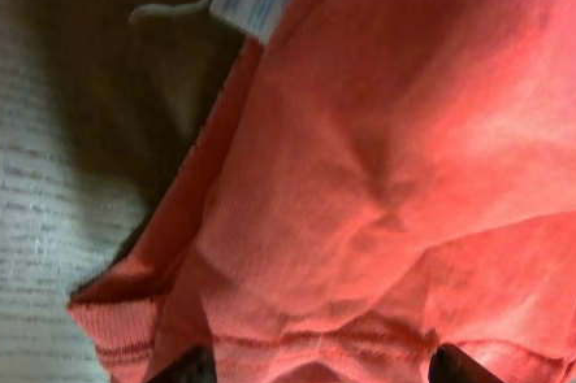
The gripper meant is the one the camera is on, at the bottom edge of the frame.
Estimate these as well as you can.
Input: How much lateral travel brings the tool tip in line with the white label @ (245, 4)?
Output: Left by 0.019 metres
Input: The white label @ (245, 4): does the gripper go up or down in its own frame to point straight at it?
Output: Up
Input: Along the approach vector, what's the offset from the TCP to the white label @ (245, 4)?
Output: 0.047 metres
